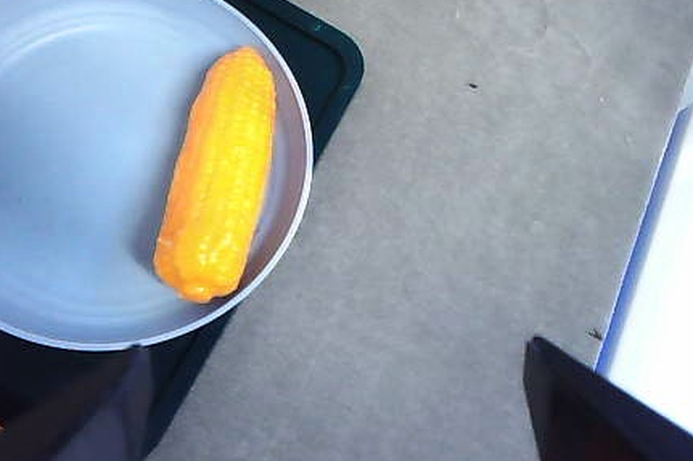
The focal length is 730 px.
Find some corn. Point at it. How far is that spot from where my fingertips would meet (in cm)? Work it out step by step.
Where the fingertips would meet: pixel (345, 360), depth ~ 12.3 cm
Corn: pixel (217, 174), depth ~ 36.0 cm
Ahead = object depth - fingertip depth = 36.0 - 12.3 = 23.7 cm
Right of the fingertips ~ -6.1 cm
Down from the fingertips ~ -3.5 cm
Distance = sqrt(ahead**2 + right**2 + down**2) = sqrt(23.7**2 + (-6.1)**2 + (-3.5)**2) = 24.7 cm
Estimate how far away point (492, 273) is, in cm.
41.9
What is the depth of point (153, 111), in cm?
40.5
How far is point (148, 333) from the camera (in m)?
0.35
